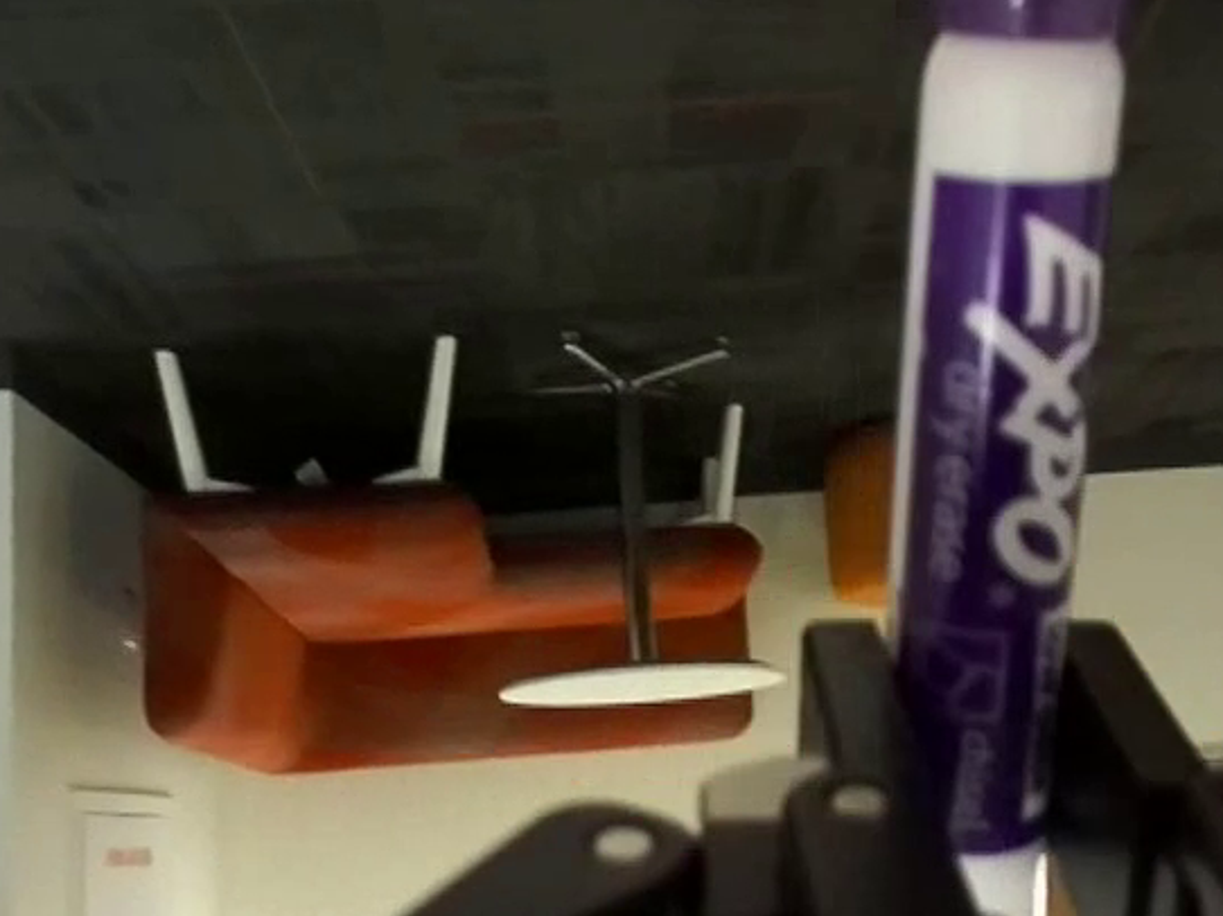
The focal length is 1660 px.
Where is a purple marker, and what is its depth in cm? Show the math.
Pixel: (1050, 91)
Edges: (906, 324), (1092, 344)
Apparent size = sqrt((1092 - 906)^2 + (344 - 324)^2) = 187 px
Actual size ≈ 1.6 cm
Depth = focal length * actual size / apparent size = 1660 * 1.6 / 187 = 14.2 cm
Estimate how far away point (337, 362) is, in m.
3.589
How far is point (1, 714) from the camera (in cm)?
328.4
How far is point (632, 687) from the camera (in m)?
3.652
